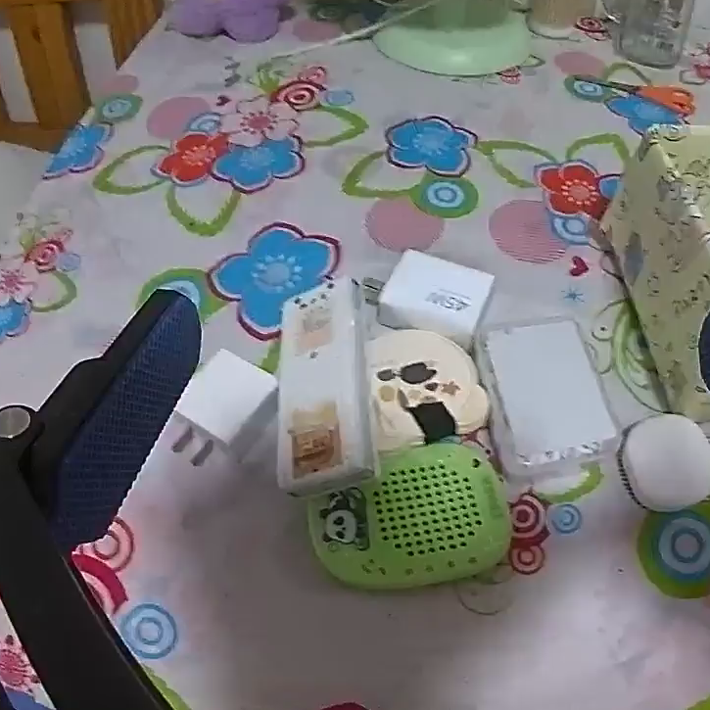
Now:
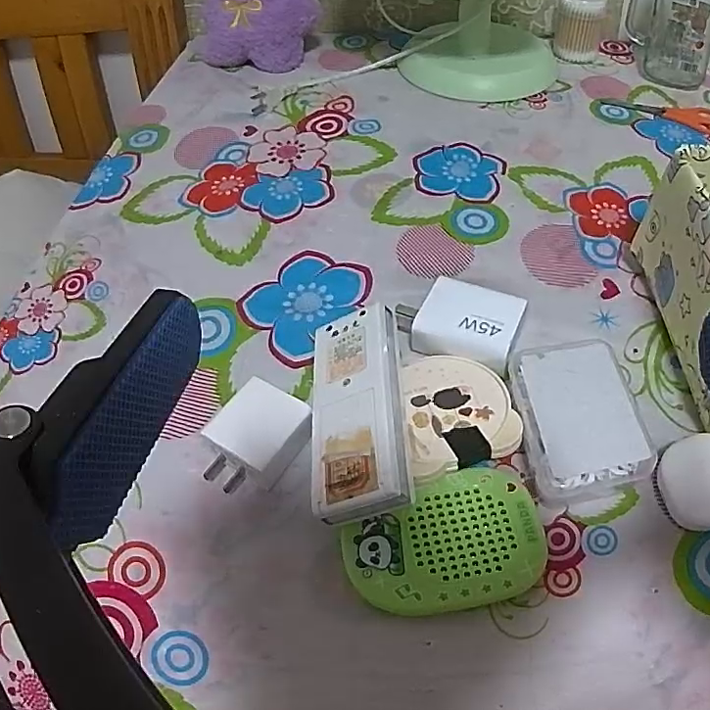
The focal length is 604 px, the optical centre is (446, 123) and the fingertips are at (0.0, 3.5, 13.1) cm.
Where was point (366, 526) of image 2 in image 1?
[332, 500]
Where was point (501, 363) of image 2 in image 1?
[468, 338]
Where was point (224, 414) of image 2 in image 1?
[193, 386]
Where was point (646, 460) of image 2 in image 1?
[611, 439]
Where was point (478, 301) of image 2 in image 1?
[446, 275]
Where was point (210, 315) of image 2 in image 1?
[180, 286]
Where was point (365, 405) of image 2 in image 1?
[331, 378]
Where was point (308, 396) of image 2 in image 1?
[276, 368]
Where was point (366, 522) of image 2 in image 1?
[332, 496]
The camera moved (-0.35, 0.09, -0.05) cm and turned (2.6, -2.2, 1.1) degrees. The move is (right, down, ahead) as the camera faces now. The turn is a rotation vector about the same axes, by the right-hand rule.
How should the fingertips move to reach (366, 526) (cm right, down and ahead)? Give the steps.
In image 1: (332, 500)
Lens distortion: too large to triangulate
Depth by eye: about 22.8 cm
Right of the camera: about -3.6 cm
Down from the camera: about 18.3 cm
Offset = (right, down, depth) - fingertips = (-3.6, 18.3, 22.8) - (0.0, 3.5, 13.1) = (-3.6, 14.8, 9.7) cm
Between the fingers? no
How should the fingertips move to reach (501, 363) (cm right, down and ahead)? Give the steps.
In image 1: (468, 338)
Lens distortion: too large to triangulate
Depth by eye: about 30.8 cm
Right of the camera: about 3.0 cm
Down from the camera: about 13.0 cm
Offset = (right, down, depth) - fingertips = (3.0, 13.0, 30.8) - (0.0, 3.5, 13.1) = (3.0, 9.5, 17.7) cm
Between the fingers? no
